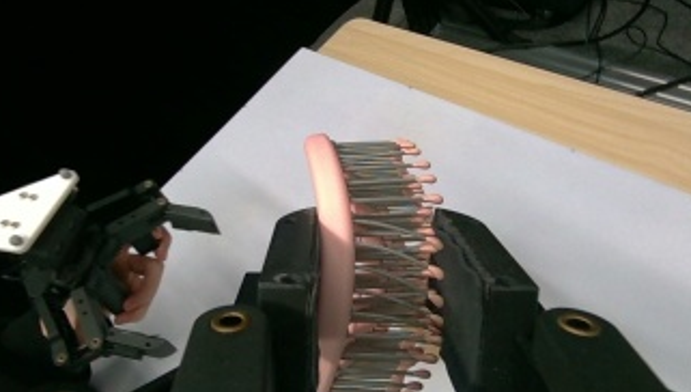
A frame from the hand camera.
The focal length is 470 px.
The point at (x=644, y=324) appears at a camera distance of three hundred forty-five millimetres.
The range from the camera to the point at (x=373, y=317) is one hundred millimetres.
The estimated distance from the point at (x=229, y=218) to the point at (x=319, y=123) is one hundred fifty-nine millimetres.
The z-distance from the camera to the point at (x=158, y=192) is three hundred fifty-nine millimetres.
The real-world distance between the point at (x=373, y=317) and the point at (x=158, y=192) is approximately three hundred one millimetres.
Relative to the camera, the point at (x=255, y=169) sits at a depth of five hundred seventy-four millimetres.
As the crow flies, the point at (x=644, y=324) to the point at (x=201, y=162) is five hundred ten millimetres.
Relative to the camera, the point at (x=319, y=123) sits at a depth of five hundred seventy-nine millimetres.
